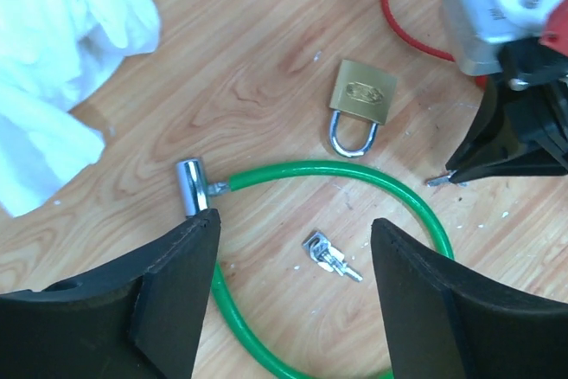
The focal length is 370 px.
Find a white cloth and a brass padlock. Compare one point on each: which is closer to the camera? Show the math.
White cloth: at (34, 28), depth ≈ 19.5 cm
Brass padlock: at (364, 89), depth ≈ 28.6 cm
Compare the depths: 19.5 < 28.6
Closer: white cloth
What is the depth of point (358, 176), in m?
0.296
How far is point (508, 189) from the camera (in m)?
0.334
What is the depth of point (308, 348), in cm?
30.5
